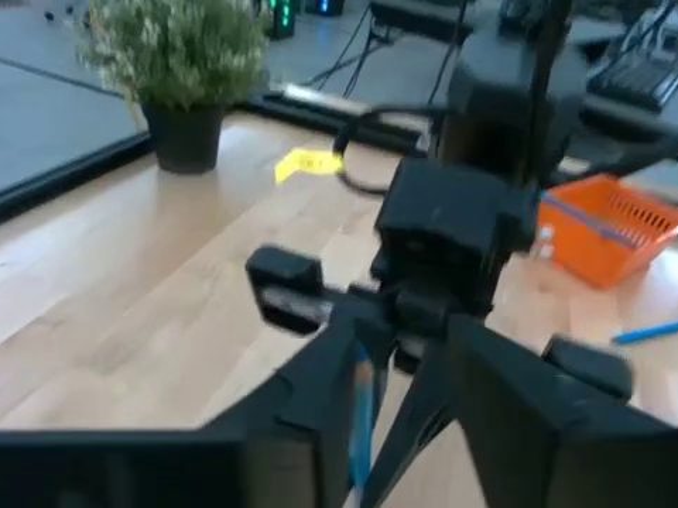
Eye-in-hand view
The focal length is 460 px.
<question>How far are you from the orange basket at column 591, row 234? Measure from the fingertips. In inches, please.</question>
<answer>About 15.6 inches</answer>
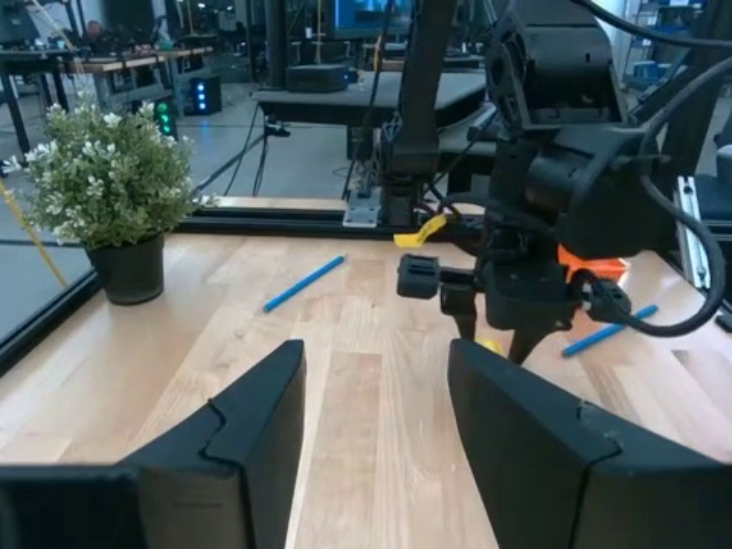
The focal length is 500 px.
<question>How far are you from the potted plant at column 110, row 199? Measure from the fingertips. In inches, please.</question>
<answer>About 17.2 inches</answer>
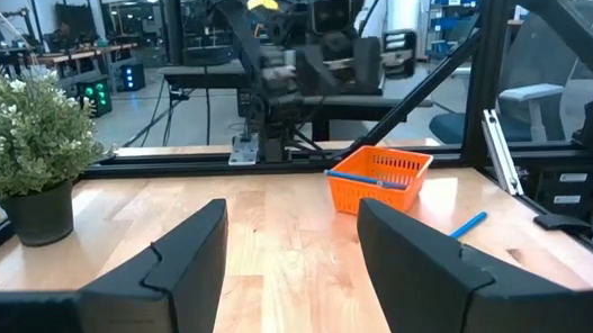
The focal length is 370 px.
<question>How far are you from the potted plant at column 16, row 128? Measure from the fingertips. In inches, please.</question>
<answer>About 15.2 inches</answer>
